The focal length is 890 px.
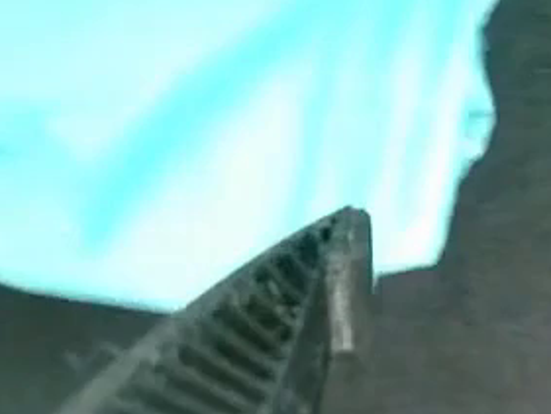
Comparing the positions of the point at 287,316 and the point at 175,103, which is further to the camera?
the point at 175,103

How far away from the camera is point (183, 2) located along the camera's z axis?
0.208m

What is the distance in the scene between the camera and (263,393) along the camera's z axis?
0.323 feet

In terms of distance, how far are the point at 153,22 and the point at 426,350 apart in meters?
0.103

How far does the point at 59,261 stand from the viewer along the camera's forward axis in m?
0.220

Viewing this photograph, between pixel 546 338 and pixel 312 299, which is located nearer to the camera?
pixel 312 299

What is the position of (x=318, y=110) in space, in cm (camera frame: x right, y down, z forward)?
(1.0, -2.2, 20.9)

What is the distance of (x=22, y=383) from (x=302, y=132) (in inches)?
3.80

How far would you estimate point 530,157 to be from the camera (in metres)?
0.206

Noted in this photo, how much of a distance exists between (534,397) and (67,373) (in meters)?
0.116

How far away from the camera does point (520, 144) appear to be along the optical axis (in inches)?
8.09

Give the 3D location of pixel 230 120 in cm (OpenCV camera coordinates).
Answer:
(-1.1, -2.0, 21.1)

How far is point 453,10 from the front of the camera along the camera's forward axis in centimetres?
19.8

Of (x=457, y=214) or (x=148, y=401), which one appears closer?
(x=148, y=401)

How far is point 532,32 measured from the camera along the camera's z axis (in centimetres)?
19.8

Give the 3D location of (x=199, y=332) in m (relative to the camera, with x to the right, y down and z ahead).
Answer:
(-0.008, 0.014, 0.106)

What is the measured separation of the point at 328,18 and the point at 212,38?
0.090ft

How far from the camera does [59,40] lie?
0.213 meters

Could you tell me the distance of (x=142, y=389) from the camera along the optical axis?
0.321ft

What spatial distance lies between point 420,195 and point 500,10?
47 millimetres

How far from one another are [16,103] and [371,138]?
0.081m
